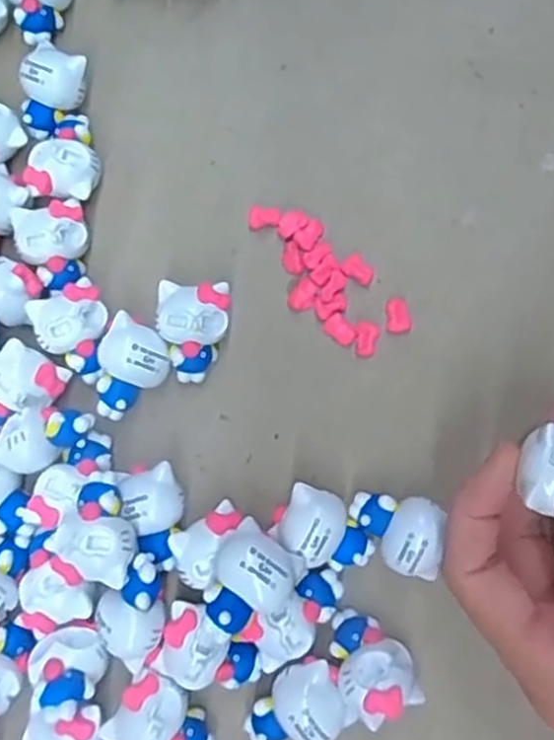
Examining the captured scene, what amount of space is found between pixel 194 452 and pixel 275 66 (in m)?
0.153

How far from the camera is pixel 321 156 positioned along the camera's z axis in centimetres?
28.4

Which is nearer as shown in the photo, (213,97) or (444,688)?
(444,688)

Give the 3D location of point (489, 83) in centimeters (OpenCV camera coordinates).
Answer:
(8.2, -11.1, 28.1)

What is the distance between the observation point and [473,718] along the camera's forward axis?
0.260 meters

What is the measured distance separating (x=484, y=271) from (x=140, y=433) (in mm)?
140

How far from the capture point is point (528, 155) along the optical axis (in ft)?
0.908

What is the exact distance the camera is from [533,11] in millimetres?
280

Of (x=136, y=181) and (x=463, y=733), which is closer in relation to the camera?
(x=463, y=733)

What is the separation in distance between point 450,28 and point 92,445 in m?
0.208

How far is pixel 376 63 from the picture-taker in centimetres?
28.7

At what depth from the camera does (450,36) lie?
284mm

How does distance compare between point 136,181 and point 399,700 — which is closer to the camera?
point 399,700

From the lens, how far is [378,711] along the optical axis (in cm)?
24.1

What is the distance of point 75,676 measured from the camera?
25.2cm

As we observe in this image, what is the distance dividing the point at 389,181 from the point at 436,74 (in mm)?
47

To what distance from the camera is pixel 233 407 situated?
0.911 feet

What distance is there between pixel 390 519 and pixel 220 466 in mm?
64

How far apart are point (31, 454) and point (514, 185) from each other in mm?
199

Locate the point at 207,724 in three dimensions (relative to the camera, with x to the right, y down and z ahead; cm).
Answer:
(-2.3, 11.8, 26.3)

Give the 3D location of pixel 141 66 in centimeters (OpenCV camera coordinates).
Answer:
(-5.4, -12.1, 29.3)
